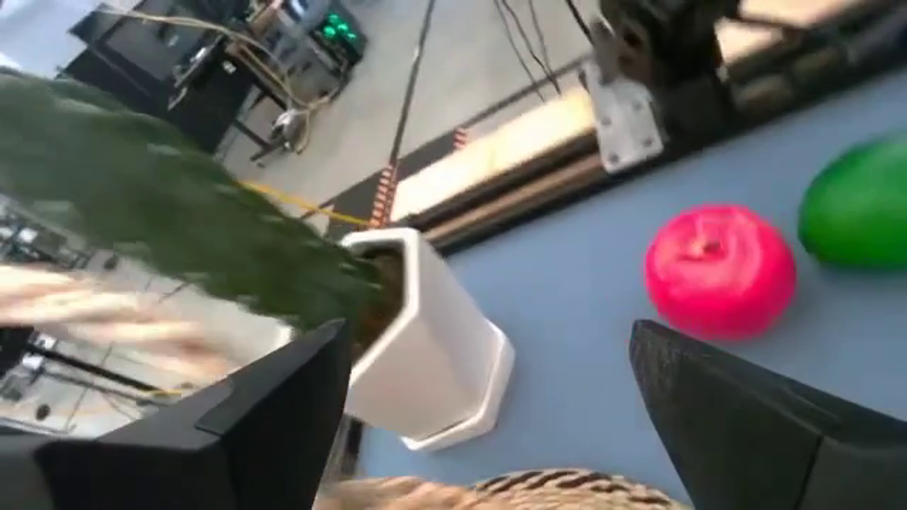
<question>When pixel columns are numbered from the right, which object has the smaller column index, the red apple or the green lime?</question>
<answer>The green lime</answer>
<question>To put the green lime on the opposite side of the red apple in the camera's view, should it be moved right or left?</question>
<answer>Left</answer>
